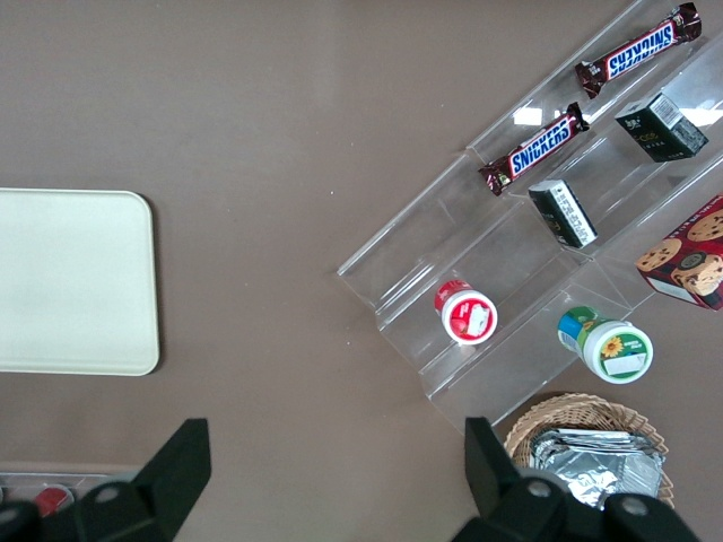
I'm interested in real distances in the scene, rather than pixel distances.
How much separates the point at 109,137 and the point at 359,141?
1.056ft

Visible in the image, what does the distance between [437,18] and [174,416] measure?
648mm

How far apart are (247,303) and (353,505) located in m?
0.335

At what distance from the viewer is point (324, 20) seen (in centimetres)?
55.0

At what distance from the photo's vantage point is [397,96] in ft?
1.845

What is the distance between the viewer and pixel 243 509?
664mm

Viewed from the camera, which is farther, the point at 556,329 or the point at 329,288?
the point at 329,288

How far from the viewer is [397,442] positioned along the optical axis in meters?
0.639

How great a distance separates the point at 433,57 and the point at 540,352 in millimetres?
380

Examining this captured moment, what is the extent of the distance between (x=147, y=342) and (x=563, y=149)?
603 millimetres

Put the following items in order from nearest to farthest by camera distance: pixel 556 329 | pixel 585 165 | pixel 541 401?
pixel 556 329 < pixel 585 165 < pixel 541 401

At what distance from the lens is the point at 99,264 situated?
23.82 inches

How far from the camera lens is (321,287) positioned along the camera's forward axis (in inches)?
23.73

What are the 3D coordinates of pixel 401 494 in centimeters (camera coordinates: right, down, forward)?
(4.8, 32.9, 65.2)

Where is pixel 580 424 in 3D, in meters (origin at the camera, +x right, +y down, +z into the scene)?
(0.283, 0.209, 0.603)

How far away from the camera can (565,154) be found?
1.834 ft

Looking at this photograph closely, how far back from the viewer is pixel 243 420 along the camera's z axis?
63.9 cm

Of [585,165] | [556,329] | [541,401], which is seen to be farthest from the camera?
[541,401]

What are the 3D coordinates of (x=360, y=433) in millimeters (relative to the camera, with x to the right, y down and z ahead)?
(-11, 235, 638)

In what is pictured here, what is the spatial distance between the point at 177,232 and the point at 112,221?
0.086m

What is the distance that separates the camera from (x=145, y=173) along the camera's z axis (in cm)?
58.5

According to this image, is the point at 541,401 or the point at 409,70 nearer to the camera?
the point at 409,70
